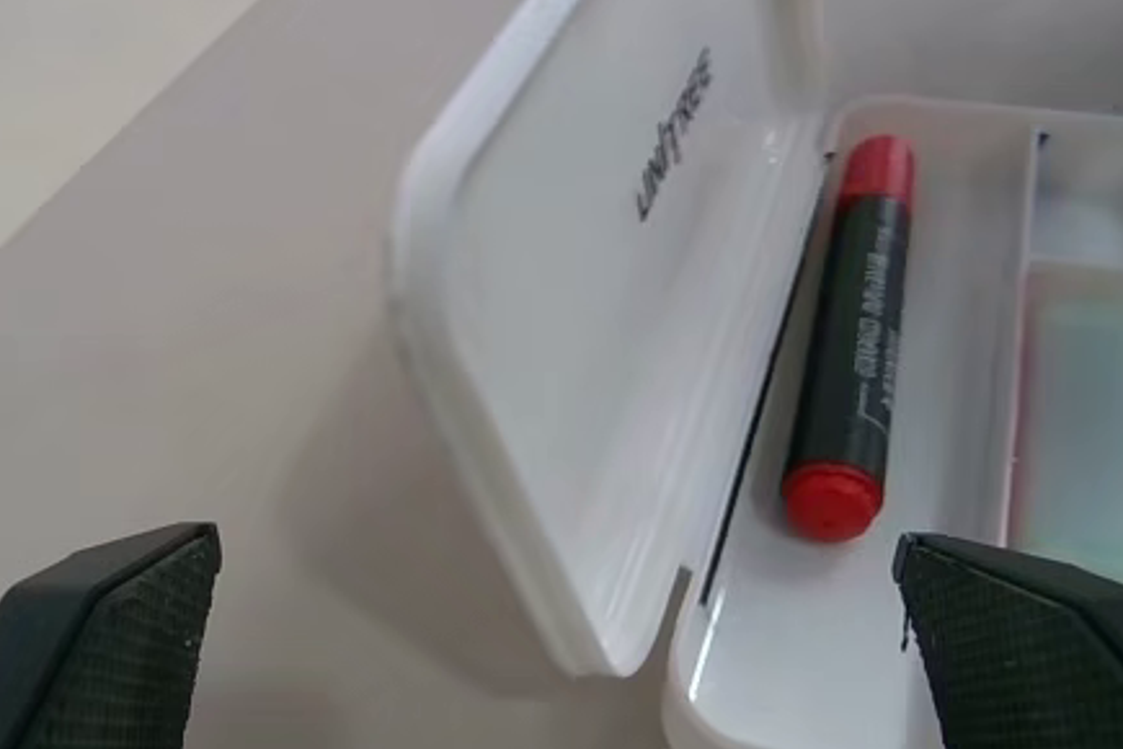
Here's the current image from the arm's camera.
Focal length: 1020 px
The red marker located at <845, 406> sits 17.8 cm from the camera.
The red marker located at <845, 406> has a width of 1.5 cm.
